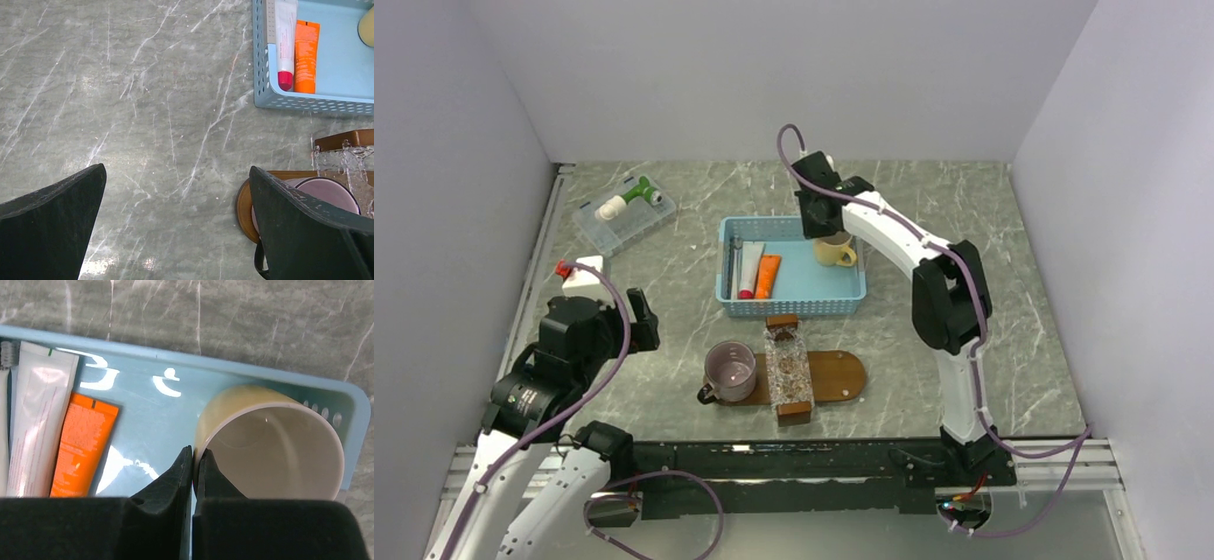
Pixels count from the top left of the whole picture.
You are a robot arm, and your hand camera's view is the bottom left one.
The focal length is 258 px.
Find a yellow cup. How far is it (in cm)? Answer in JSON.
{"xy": [272, 440], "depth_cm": 19.6}
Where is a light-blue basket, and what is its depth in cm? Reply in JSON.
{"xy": [361, 407], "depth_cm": 14.7}
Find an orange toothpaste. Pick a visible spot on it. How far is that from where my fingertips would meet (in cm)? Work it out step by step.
Where the fingertips would meet: pixel (197, 453), depth ≈ 14.9 cm
Orange toothpaste: pixel (79, 443), depth ≈ 22.1 cm
Forward = object depth - fingertip depth = 22.1 - 14.9 = 7.2 cm
Right of the fingertips ≈ -10.5 cm
Down from the fingertips ≈ 0.1 cm
Straight-line distance = sqrt(forward^2 + right^2 + down^2) = sqrt(7.2^2 + (-10.5)^2 + 0.1^2) = 12.7 cm
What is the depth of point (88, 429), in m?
0.222
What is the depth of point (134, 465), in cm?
24.4
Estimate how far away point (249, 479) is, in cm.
18.5
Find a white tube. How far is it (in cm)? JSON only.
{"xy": [41, 416], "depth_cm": 21.4}
